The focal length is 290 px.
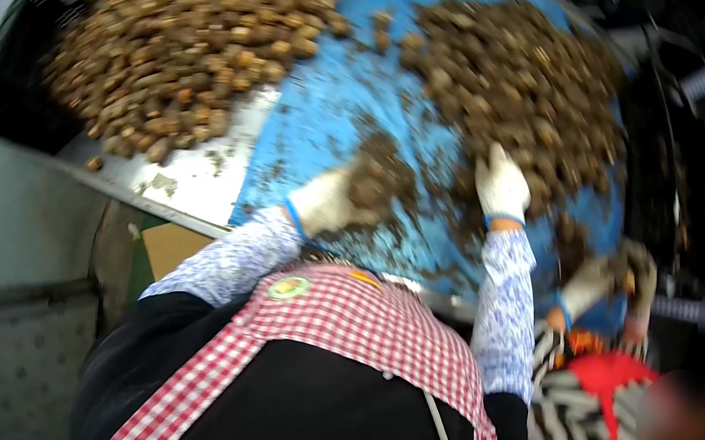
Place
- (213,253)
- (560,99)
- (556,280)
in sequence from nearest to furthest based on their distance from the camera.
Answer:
1. (213,253)
2. (560,99)
3. (556,280)

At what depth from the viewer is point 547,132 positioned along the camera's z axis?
460 millimetres

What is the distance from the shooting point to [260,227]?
0.366 meters

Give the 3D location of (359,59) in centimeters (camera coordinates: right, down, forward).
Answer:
(2.3, -34.4, 55.4)

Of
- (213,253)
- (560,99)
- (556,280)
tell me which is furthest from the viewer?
(556,280)

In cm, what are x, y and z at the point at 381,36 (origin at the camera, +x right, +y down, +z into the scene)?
(7.5, -40.5, 54.6)

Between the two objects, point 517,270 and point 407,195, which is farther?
point 407,195

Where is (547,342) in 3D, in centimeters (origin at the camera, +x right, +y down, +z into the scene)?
(31.6, 18.8, 35.1)

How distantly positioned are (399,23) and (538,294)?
0.682 metres

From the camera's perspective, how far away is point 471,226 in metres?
0.536

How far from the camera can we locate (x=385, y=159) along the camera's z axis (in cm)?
53.7

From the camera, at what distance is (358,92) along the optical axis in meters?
0.547

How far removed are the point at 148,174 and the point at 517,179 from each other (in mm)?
703

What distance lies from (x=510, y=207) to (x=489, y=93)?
0.854 feet

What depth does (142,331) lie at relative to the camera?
0.155m

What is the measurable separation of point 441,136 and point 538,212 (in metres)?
0.244

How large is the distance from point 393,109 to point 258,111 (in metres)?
0.272

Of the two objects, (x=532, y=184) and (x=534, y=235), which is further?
(x=534, y=235)

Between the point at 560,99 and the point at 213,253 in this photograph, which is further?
the point at 560,99

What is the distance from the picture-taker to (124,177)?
520 mm

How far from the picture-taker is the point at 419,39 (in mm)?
549

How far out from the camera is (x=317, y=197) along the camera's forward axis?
379 mm

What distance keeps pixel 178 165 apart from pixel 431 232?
1.776ft
